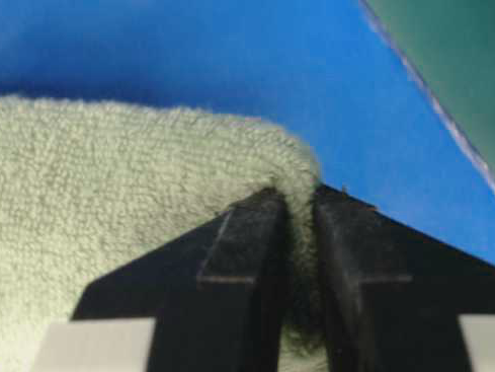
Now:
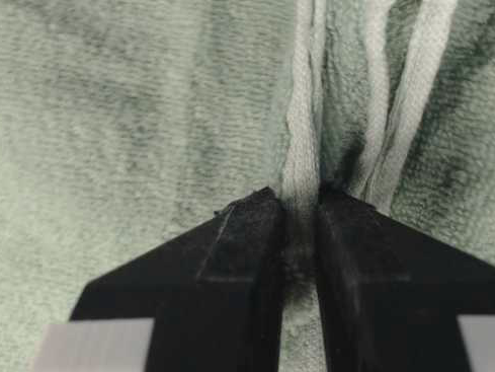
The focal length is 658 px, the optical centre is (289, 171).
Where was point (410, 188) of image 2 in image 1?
out of view
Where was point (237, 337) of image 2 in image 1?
on the gripper
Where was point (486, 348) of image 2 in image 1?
on the gripper
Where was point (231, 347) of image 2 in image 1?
on the gripper
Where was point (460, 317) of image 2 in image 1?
on the gripper
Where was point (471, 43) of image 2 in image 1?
out of view
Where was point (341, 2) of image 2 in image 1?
out of view
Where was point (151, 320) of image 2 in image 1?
on the gripper
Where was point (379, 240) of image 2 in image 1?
on the gripper
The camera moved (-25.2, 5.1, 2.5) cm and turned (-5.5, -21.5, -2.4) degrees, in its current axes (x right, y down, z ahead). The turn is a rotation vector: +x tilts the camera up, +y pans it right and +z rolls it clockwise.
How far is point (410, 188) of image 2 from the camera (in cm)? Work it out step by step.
Match in image 1: out of view, so can't triangulate
Depth ≈ 16.5 cm
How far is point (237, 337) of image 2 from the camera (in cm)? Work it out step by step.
Match in image 1: it moves with the camera, so can't triangulate
Depth ≈ 7.7 cm
